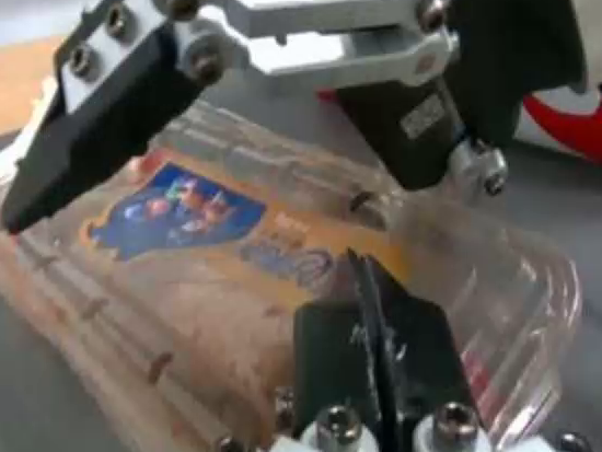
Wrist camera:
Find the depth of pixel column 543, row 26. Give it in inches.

4.7 in

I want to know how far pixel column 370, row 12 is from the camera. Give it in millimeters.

98 mm

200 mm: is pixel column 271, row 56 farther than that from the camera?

no

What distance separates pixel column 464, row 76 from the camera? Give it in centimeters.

13.2 cm

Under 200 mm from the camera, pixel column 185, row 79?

yes

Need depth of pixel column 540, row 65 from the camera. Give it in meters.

0.127 m

